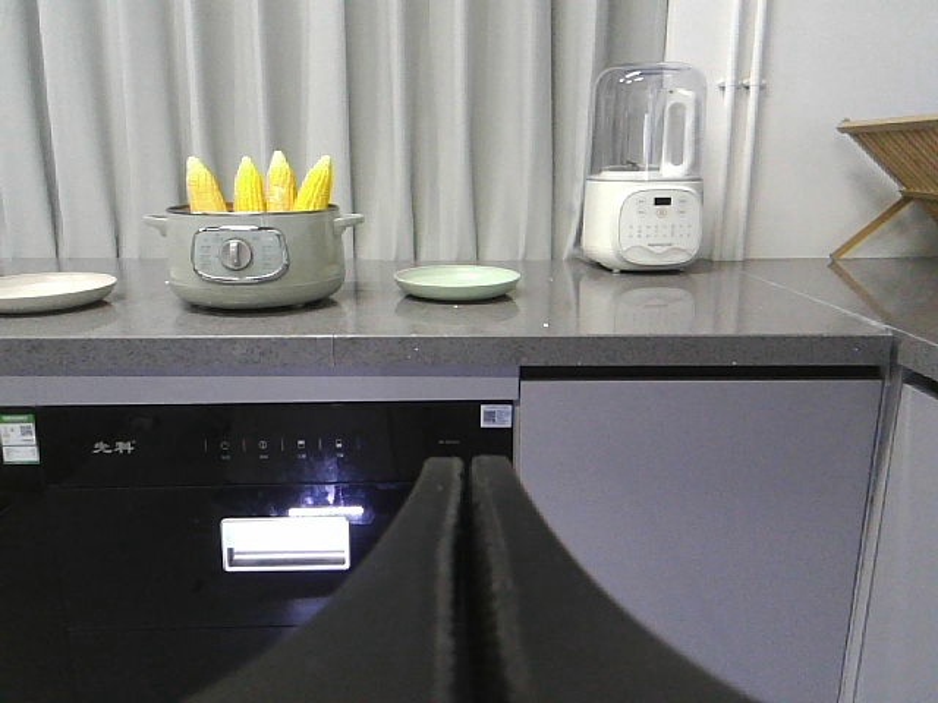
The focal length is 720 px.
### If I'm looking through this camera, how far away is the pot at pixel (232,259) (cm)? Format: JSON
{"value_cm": 93}

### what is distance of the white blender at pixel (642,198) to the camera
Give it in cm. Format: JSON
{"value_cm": 127}

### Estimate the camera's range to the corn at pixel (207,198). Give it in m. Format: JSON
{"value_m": 1.05}

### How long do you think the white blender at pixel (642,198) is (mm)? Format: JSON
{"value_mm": 358}

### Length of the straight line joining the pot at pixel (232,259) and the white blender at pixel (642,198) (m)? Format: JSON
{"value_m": 0.71}

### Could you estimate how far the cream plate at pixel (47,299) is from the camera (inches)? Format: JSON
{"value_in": 38}

